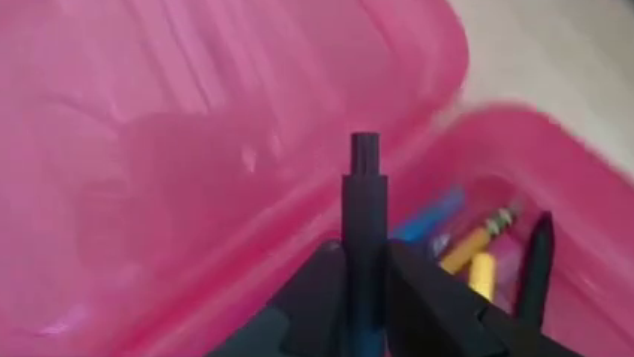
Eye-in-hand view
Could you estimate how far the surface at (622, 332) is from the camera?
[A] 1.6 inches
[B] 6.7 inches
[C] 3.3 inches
B
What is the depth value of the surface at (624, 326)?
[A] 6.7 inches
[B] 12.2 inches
A
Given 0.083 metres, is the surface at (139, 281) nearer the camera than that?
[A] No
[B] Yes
A
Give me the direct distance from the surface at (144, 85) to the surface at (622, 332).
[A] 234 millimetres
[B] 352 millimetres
A
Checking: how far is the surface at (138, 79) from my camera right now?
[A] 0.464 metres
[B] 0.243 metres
B
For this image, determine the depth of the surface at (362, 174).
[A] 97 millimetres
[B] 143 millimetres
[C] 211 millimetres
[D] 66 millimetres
A
